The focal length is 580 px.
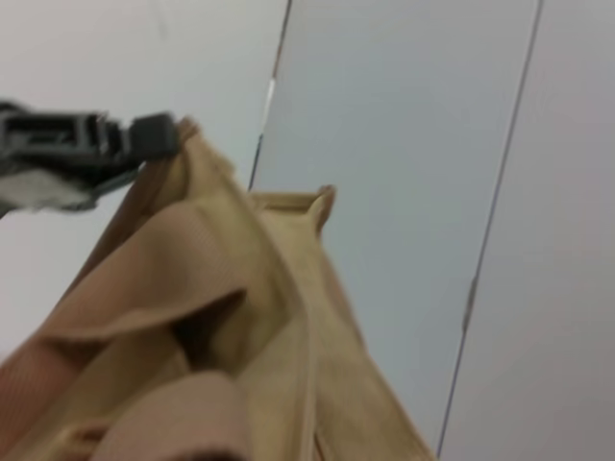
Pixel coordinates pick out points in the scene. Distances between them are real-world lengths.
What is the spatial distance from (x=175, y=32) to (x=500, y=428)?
23.70 inches

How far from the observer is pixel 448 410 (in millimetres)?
556

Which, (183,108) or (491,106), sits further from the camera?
(183,108)

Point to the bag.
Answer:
(240,327)

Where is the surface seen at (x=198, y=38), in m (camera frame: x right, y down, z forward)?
(-0.153, -0.256, 0.775)

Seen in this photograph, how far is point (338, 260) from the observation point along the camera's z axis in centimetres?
67.8

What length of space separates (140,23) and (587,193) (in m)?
0.559

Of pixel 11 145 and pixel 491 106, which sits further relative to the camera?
pixel 491 106

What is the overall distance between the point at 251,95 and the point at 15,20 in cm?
30.1

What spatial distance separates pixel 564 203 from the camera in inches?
18.99

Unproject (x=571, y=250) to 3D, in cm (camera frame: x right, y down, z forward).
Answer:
(20.8, 1.5, 47.6)

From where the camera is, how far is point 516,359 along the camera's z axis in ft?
1.656

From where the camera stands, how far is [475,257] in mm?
543

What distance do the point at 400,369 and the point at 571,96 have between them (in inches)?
11.93

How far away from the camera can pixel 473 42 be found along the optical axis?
566mm

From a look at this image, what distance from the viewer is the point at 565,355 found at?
0.474 m

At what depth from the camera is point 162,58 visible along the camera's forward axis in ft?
2.479

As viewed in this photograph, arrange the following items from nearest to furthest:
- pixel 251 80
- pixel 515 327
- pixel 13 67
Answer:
pixel 515 327
pixel 13 67
pixel 251 80
